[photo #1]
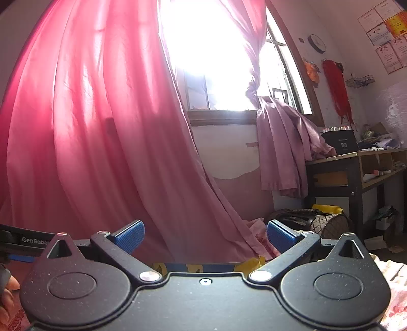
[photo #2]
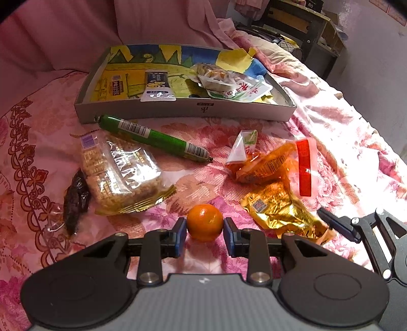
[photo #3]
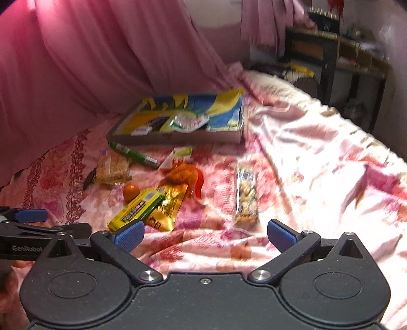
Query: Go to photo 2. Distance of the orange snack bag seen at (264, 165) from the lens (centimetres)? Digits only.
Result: 19.5
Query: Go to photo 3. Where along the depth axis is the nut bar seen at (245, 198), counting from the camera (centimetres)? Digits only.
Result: 28.7
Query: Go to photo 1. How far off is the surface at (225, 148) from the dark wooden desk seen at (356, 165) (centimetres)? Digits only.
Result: 58.5
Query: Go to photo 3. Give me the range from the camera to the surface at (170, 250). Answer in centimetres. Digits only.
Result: 24.9
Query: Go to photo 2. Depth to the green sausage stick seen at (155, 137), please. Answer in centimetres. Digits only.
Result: 19.8
